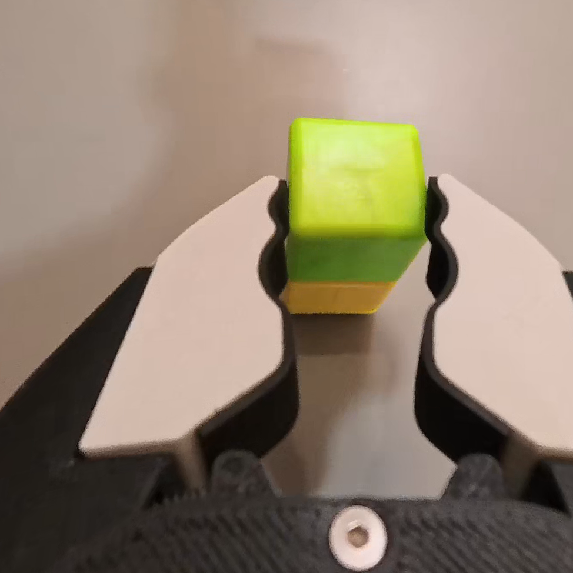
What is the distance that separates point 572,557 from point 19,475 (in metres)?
0.065

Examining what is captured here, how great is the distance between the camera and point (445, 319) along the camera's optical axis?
0.081 meters

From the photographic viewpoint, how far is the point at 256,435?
3.07 inches

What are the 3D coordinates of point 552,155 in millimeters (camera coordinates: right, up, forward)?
(144, 71, 227)

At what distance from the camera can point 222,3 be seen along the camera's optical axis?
26.3cm

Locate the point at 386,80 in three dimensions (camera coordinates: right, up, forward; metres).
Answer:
(0.057, 0.117, 0.245)

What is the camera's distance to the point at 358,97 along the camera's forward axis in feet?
0.794

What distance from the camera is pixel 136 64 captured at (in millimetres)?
253

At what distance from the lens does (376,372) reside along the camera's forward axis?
8.08 inches

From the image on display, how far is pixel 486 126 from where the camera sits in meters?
0.234

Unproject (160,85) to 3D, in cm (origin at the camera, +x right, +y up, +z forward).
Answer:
(-6.4, 10.8, 24.8)

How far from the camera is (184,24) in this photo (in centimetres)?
25.9

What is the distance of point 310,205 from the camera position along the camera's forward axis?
0.131 m
